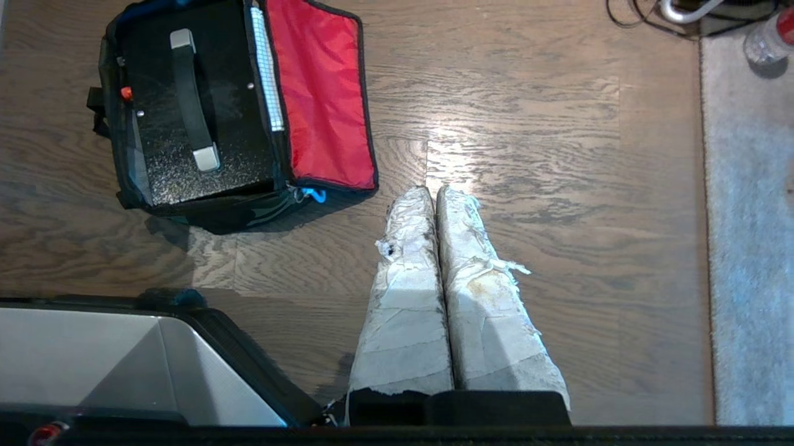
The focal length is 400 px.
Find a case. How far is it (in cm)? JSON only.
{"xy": [186, 117], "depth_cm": 47.6}
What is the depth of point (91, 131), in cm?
63.0
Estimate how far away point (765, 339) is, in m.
0.616
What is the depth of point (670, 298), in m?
0.601
